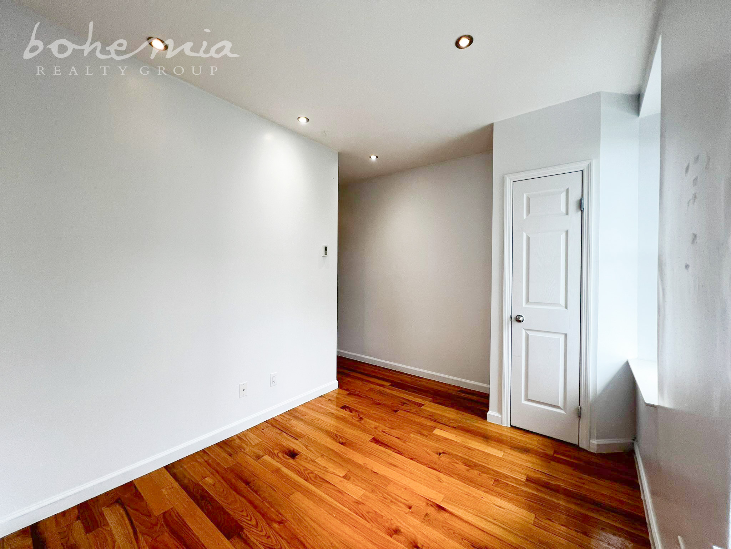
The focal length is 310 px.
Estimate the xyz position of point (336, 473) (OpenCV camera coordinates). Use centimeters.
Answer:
(-19, 130, 203)

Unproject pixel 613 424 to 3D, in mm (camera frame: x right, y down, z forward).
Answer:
(1800, 1091, 2250)

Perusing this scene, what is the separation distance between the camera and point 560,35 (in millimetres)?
1732

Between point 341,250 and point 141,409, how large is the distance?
3331 mm

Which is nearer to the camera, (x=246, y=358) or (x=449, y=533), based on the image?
(x=449, y=533)

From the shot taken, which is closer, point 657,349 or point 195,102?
point 657,349

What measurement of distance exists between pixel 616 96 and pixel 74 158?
3.56 meters

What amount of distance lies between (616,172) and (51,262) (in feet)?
11.9

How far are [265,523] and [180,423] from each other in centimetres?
100

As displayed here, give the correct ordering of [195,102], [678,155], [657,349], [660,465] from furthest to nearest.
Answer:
[195,102], [657,349], [660,465], [678,155]

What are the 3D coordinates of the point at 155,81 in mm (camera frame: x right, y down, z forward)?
(-1400, -1284, 2062)

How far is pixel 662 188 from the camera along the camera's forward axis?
4.96 ft

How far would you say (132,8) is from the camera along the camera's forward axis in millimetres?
1595

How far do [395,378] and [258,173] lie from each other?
2.81 metres

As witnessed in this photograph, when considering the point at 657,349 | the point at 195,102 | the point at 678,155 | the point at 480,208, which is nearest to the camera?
the point at 678,155

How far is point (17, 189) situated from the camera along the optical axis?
62.2 inches

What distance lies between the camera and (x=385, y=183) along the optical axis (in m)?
4.32

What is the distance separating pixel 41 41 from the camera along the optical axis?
166 centimetres

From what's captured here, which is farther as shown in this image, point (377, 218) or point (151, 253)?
point (377, 218)

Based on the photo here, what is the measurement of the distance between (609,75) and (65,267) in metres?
3.55

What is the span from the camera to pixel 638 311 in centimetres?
223

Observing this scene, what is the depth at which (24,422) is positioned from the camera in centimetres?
159

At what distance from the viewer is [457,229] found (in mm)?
3654
